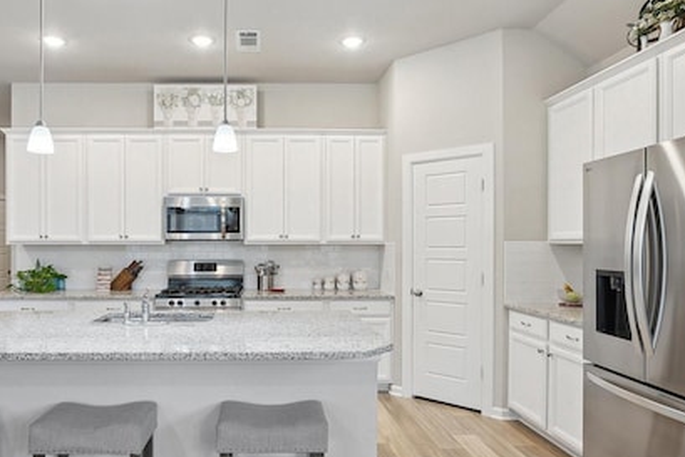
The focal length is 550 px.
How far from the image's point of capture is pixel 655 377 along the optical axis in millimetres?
2431

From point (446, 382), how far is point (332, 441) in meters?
2.28

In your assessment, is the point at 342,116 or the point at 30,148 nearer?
the point at 30,148

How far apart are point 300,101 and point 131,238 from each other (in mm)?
2089

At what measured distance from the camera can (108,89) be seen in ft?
17.1

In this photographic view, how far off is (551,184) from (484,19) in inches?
50.9

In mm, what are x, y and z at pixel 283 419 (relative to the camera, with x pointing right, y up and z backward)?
(-236, -761, -2158)

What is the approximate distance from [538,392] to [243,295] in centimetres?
245

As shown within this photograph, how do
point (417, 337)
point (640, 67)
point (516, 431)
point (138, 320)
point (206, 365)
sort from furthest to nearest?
1. point (417, 337)
2. point (516, 431)
3. point (640, 67)
4. point (138, 320)
5. point (206, 365)

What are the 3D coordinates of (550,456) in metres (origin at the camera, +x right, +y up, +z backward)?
(1.27, -1.41, -3.52)

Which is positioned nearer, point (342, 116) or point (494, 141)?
point (494, 141)

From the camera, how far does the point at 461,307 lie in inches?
176

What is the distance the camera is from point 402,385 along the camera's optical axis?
4.76 metres

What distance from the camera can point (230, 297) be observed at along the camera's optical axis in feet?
15.5

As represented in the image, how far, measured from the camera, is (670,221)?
2.37m

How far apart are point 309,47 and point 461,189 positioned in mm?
1665

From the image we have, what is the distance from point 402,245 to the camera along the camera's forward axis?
4.85 m

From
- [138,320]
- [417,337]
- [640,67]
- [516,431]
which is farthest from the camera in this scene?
[417,337]

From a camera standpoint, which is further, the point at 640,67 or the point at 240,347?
the point at 640,67

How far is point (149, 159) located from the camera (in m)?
4.93

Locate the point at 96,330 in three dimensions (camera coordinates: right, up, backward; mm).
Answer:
(-1178, -488, -2510)

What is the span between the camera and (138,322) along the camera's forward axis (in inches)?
110

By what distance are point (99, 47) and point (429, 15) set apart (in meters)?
2.56
